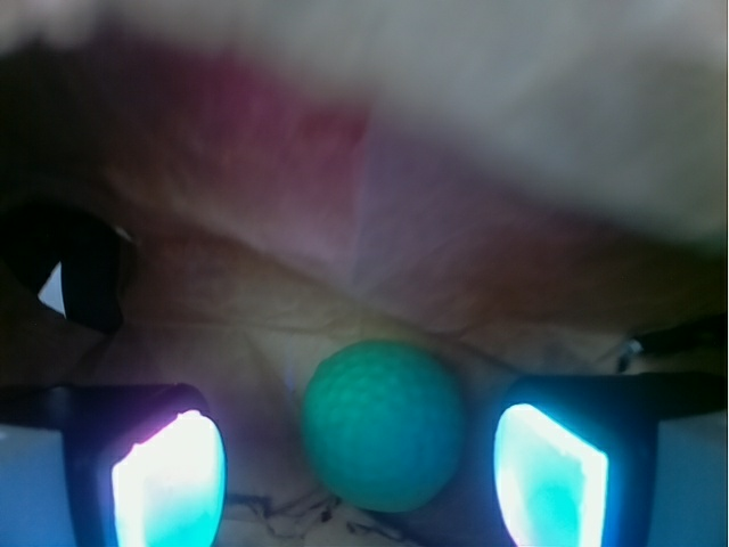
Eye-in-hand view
Prompt: Along the viewing direction, how far away is the green ball?
[A] 193 mm
[B] 120 mm
[C] 310 mm
[D] 75 mm
Response: [D]

Prompt: Hey, how wide's the green ball?
[A] 152 mm
[B] 36 mm
[C] 74 mm
[D] 312 mm
Response: [B]

